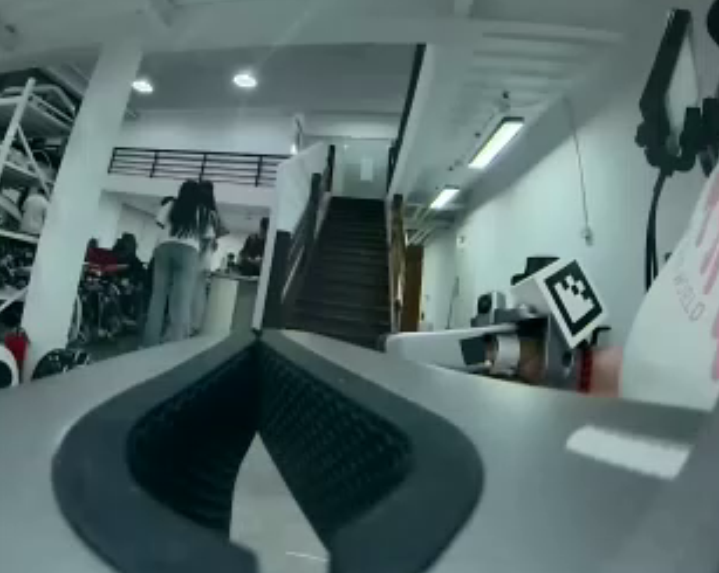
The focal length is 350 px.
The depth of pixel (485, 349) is 29 cm.
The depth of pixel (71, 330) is 210 cm.
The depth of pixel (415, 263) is 371 cm.
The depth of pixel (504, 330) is 29 cm.
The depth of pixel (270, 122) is 732 cm.
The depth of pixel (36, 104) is 139 cm.
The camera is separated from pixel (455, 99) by 271 cm.
